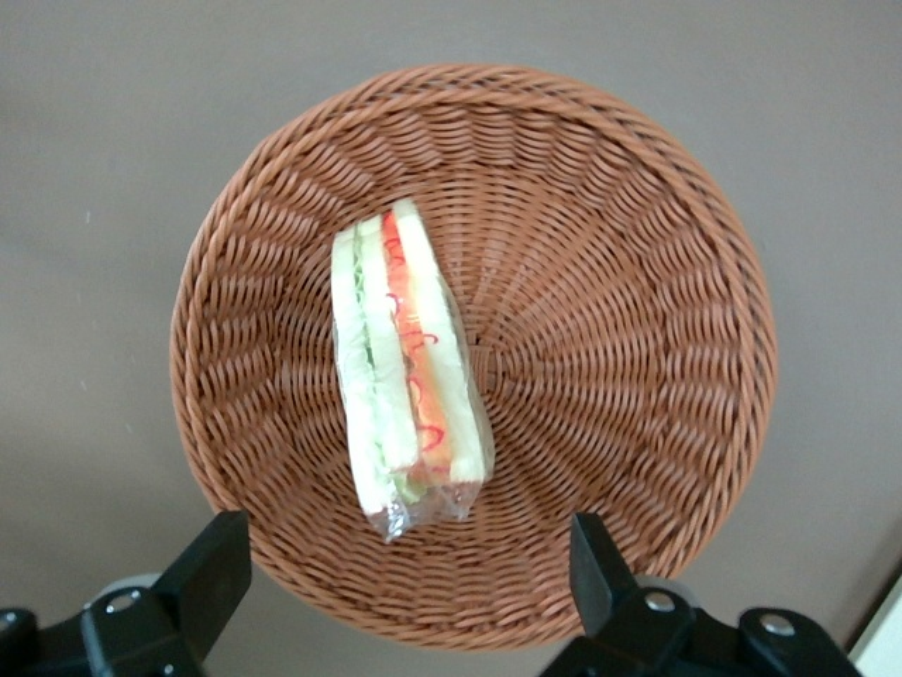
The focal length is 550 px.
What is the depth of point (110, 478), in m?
0.34
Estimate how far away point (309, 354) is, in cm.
30.7
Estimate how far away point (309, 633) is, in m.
0.35
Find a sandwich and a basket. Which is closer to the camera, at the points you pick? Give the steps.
Sandwich: at (406, 370), depth ≈ 21.5 cm
Basket: at (634, 353), depth ≈ 30.3 cm
Depths: 21.5 < 30.3
Closer: sandwich
